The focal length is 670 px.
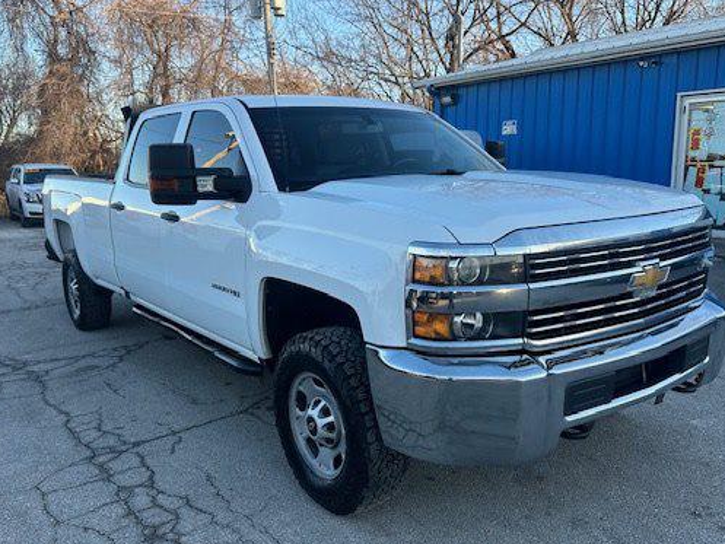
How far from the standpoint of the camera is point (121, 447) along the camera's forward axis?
12.8ft

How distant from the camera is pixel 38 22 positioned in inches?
925

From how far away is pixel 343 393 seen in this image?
281cm

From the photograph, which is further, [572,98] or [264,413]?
[572,98]

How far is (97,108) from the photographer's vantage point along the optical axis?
2382 cm

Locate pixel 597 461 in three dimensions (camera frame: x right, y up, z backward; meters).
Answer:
(1.26, -1.02, -3.57)

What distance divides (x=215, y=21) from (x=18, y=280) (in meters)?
16.6

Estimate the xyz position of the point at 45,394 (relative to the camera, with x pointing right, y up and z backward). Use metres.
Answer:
(-2.30, -0.89, -4.84)

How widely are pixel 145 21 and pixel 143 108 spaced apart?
19.5m

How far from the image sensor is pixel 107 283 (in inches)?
228

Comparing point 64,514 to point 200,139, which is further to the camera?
point 200,139

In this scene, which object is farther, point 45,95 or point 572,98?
point 45,95

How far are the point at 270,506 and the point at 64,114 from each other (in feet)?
75.0

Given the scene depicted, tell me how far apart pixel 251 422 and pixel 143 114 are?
2.60 metres

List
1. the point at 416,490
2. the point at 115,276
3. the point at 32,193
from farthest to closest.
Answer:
the point at 32,193
the point at 115,276
the point at 416,490

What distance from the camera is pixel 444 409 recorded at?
2466mm

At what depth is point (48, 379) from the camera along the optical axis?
5177 millimetres

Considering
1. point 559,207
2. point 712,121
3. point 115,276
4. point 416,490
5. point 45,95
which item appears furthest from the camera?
point 45,95

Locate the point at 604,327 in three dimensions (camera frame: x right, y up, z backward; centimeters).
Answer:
(100, -23, -277)

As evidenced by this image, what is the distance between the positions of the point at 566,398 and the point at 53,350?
498 cm

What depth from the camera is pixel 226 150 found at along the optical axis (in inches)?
153

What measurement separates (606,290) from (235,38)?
76.7ft

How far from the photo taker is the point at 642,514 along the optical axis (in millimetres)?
3058
